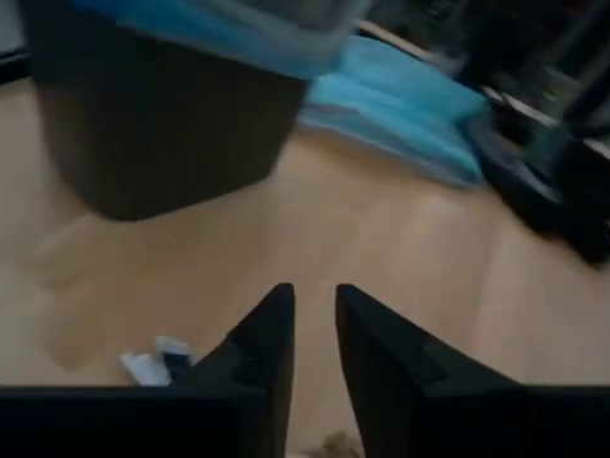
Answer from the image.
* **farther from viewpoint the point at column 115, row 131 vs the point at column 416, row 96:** the point at column 416, row 96
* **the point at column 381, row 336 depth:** 7.6 centimetres
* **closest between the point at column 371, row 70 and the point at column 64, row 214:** the point at column 64, row 214
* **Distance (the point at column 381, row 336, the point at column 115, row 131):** 22.4 centimetres
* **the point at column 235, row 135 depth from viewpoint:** 30.7 centimetres
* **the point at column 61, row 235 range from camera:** 27.6 centimetres
